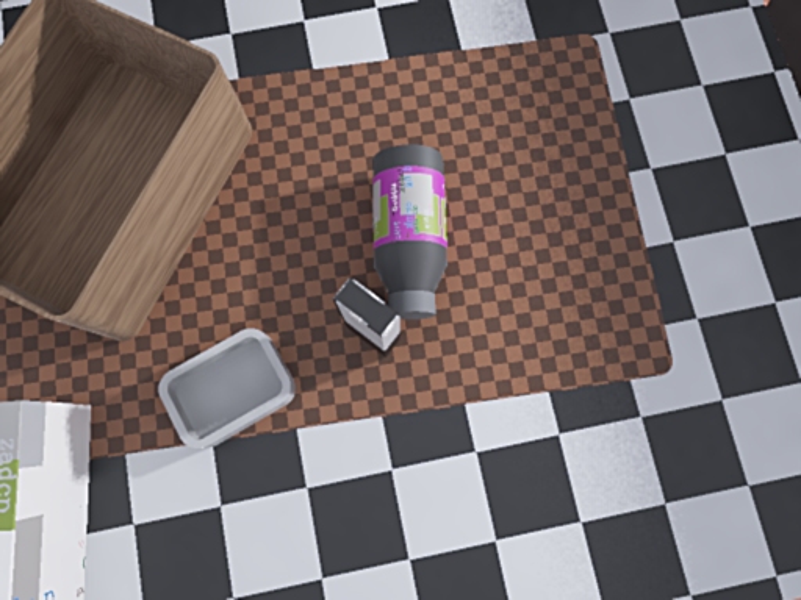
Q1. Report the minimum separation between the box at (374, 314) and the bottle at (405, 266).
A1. roughly 5 mm

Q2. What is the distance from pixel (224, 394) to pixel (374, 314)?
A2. roughly 140 mm

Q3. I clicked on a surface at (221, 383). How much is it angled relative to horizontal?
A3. roughly 0°

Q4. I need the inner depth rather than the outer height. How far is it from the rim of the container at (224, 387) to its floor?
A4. roughly 14 mm

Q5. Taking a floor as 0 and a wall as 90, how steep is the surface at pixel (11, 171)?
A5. roughly 90°

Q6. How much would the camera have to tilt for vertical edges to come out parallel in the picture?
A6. roughly 78°

